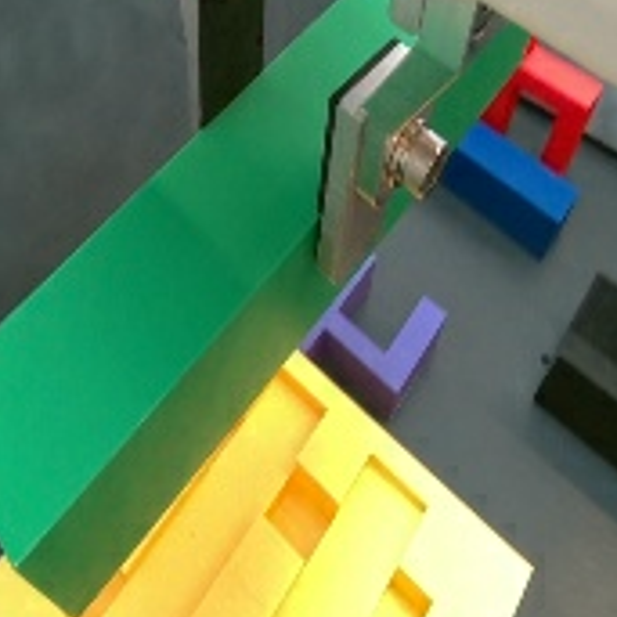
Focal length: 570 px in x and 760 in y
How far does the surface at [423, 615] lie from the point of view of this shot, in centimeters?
33.0

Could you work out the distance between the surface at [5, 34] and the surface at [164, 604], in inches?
12.1

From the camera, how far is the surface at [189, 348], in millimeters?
117

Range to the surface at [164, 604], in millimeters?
311

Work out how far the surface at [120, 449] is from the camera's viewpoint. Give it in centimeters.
10.8

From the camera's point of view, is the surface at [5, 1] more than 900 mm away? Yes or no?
No.

